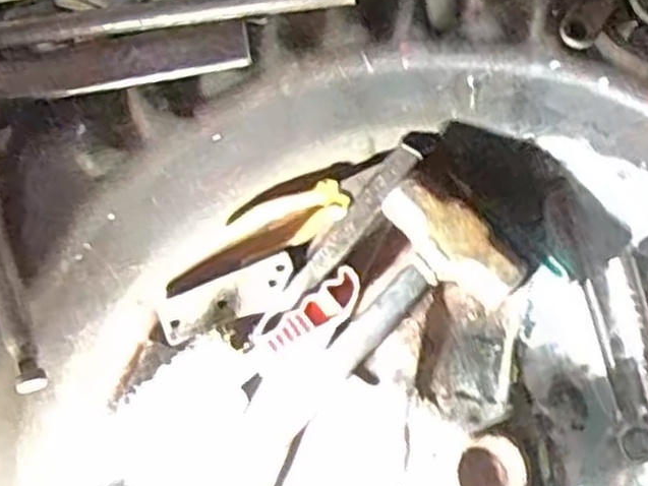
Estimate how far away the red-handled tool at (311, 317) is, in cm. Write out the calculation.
Opposite edges: (250, 352), (360, 280)
Physical size parallel to the image plane ≈ 10.7 cm
Apparent size = √((360 - 250)² + (352 - 280)²) = 131 px
Focal length ≈ 800 px
Depth = focal length × physical size / apparent size = 800 × 10.7 / 131 = 65.3 cm
